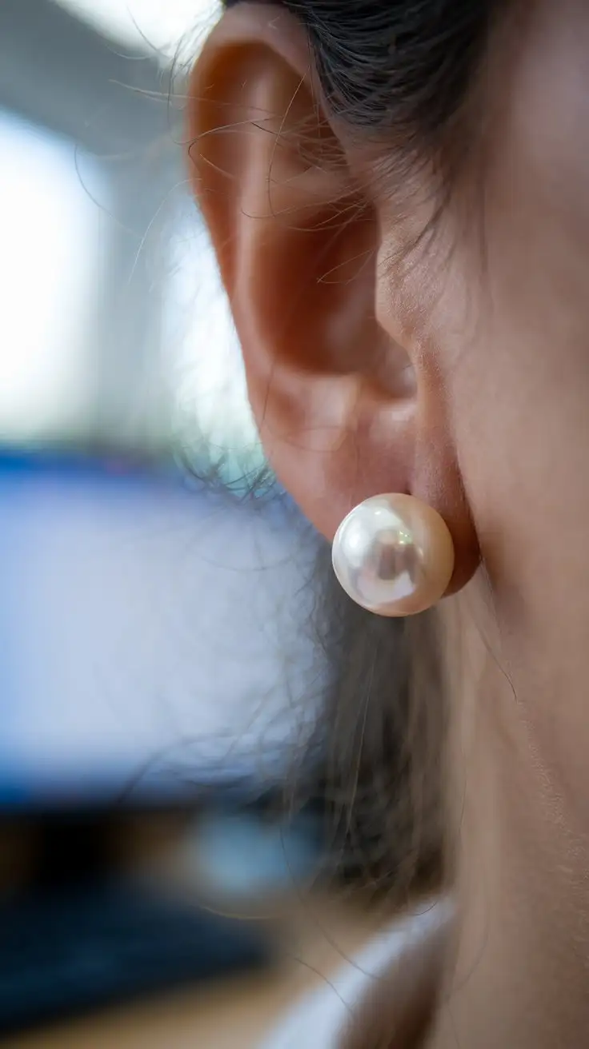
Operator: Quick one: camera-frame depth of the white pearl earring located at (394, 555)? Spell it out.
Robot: twelve centimetres
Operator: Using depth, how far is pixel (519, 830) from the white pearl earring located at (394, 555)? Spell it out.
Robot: four centimetres
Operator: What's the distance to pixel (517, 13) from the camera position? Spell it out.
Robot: eleven centimetres
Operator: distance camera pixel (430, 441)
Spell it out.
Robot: twelve centimetres
